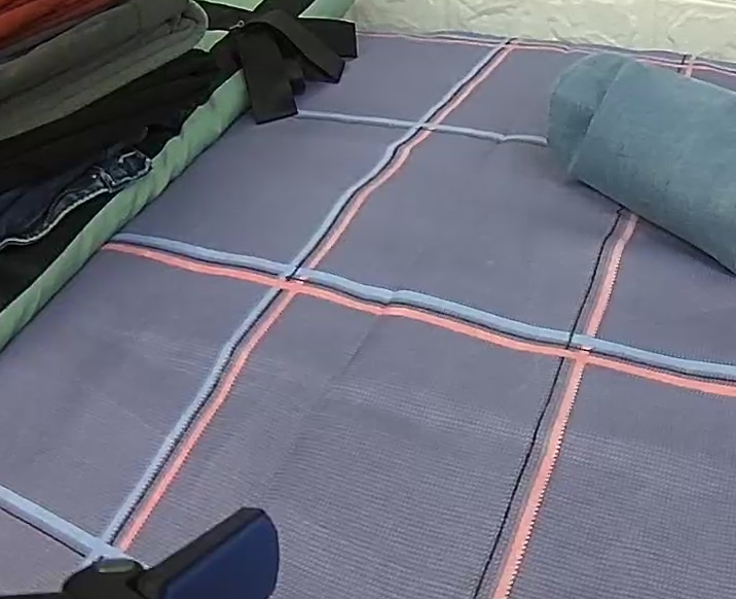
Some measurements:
**Question:** I need to know which is nearer the camera, the spot at (x=7, y=489) or the spot at (x=190, y=22).
**Answer:** spot at (x=7, y=489)

**Question:** what depth is the spot at (x=476, y=321) at
(Unit: inches) Number only.
**Answer:** 13.4

**Question:** Depth to the spot at (x=732, y=401), please. (Unit: inches) Number only.
**Answer:** 11.0

**Question:** What's the as-the-crow-flies distance from the spot at (x=452, y=337) to the spot at (x=732, y=401), in inches? Number only.
**Answer:** 4.9

**Question:** Measure how far the spot at (x=7, y=489) and the spot at (x=728, y=35) are from each other. (Unit: inches) Number only.
**Answer:** 24.1

**Question:** the camera and the spot at (x=396, y=596) more than 20 in apart?
**Answer:** no

